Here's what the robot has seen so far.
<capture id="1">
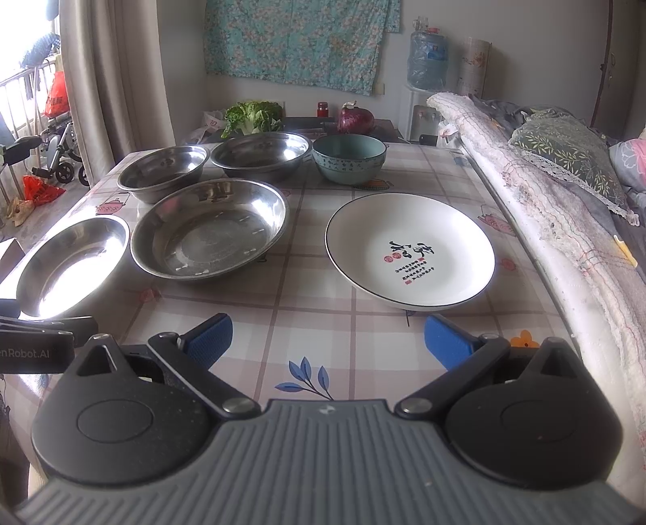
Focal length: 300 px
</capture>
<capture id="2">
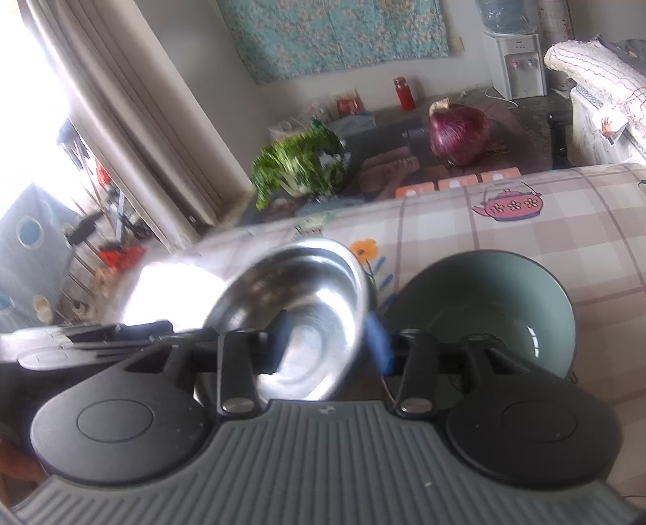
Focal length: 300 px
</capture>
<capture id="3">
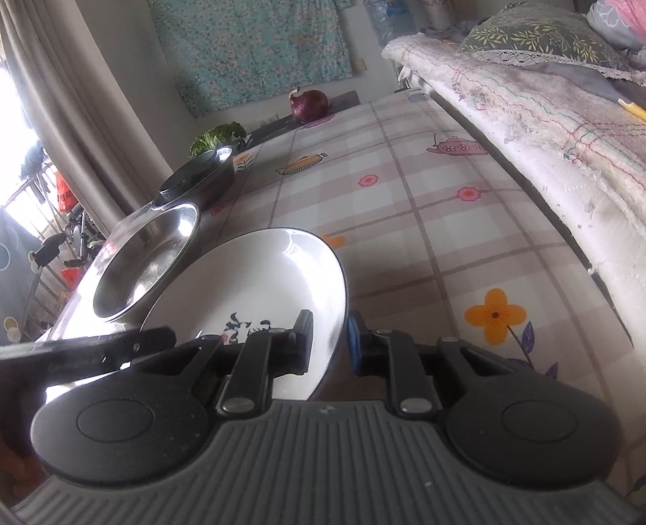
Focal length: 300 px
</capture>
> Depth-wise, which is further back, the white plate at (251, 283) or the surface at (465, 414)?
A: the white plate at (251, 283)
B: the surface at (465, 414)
A: the white plate at (251, 283)
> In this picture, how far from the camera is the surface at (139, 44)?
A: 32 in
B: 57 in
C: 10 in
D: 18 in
B: 57 in
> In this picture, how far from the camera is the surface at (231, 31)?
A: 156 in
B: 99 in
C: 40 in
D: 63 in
D: 63 in
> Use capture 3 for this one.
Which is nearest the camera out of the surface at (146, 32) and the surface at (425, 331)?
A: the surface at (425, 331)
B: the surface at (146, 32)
A: the surface at (425, 331)
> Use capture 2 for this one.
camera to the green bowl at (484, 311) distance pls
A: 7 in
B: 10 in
A: 7 in
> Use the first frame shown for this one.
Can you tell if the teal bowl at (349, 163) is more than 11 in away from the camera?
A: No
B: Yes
B: Yes
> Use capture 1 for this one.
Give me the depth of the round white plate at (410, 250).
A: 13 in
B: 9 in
A: 13 in
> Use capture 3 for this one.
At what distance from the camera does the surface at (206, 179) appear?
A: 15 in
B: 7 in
A: 15 in
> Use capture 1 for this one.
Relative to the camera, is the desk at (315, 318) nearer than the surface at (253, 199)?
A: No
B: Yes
B: Yes
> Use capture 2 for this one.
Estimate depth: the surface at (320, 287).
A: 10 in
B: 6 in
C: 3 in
A: 10 in
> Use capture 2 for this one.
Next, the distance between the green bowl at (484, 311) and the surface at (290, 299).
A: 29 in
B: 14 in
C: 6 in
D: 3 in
C: 6 in
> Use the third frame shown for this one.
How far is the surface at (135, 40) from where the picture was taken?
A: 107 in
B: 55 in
B: 55 in
